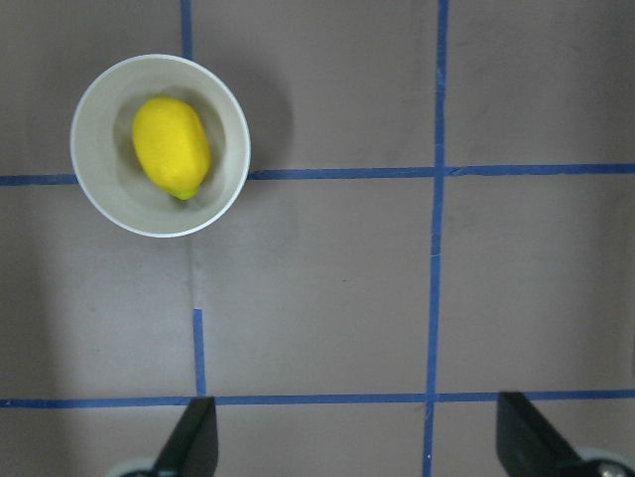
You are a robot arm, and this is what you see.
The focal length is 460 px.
> For the log: distance between the surface at (x=331, y=244) and the surface at (x=291, y=23)? I need it in inches. Answer in a sentence.
The Euclidean distance from the surface at (x=331, y=244) to the surface at (x=291, y=23) measures 8.5in.
> At what distance from the camera does the surface at (x=229, y=360) appear? I need it in inches. Answer in a sentence.
The camera's distance to the surface at (x=229, y=360) comes out to 19.1in.
> Let me know the depth of the surface at (x=291, y=23). I need it in inches. Answer in a sentence.
The distance from the camera to the surface at (x=291, y=23) is 17.1in.
> How far apart are the surface at (x=365, y=364) and the surface at (x=85, y=44) in real space, point to point? I need it in inches. Answer in a sentence.
The Euclidean distance from the surface at (x=365, y=364) to the surface at (x=85, y=44) measures 16.7in.
> Quick sanity check: the surface at (x=365, y=364) more than 30in out from the camera? True or false?
false
> How much distance separates the camera from the surface at (x=85, y=44)? I need it in inches. Answer in a sentence.
Measured from the camera, the surface at (x=85, y=44) is 17.2in away.
> Tell me how far into the scene the surface at (x=86, y=37) sits, measured from the camera. I need it in inches. Answer in a sentence.
Seen from the camera, the surface at (x=86, y=37) lies at a depth of 17.2in.
> What is the depth value of the surface at (x=331, y=244)? I need it in inches. Answer in a sentence.
The scene depth at the surface at (x=331, y=244) is 18.4in.
